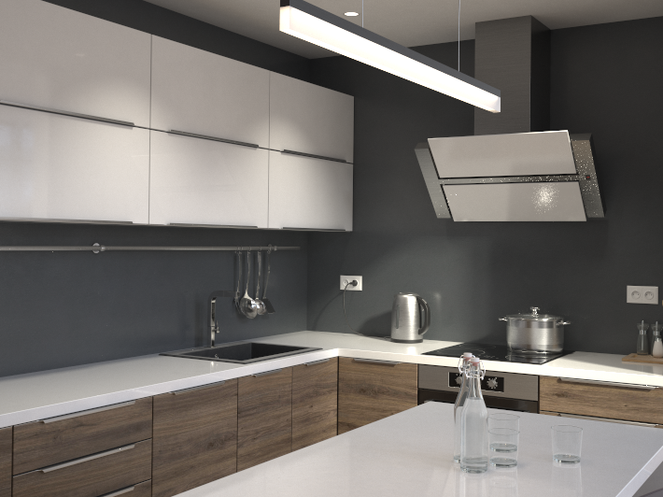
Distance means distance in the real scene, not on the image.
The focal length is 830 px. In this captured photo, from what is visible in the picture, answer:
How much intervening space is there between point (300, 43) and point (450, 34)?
33.6 inches

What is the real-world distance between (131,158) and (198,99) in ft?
1.64

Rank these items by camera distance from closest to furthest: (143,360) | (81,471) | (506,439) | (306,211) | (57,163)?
(506,439)
(81,471)
(57,163)
(143,360)
(306,211)

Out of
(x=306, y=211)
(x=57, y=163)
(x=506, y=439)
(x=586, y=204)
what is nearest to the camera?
(x=506, y=439)

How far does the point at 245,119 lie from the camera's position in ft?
13.1

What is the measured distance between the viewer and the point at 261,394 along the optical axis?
3.68 m

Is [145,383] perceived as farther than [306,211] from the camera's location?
No

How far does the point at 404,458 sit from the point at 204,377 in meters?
1.46

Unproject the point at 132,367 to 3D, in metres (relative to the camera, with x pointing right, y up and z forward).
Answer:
(-0.84, -0.50, 3.53)

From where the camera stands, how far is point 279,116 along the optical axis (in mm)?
4235

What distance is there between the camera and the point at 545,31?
4158 mm

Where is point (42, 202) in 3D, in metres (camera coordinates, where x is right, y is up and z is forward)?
(-1.04, 0.17, 3.03)

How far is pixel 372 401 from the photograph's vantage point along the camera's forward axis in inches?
162

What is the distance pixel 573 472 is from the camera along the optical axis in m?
1.95

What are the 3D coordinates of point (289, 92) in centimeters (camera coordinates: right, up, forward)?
(-22, 81, 431)

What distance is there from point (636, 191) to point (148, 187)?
2312 millimetres

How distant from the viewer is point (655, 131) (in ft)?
13.0

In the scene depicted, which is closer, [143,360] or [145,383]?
[145,383]

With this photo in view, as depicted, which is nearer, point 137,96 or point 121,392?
point 121,392

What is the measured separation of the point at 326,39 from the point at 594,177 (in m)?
2.68

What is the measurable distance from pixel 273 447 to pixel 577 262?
69.4 inches

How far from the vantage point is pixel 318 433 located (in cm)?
408

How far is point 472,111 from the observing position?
446 centimetres
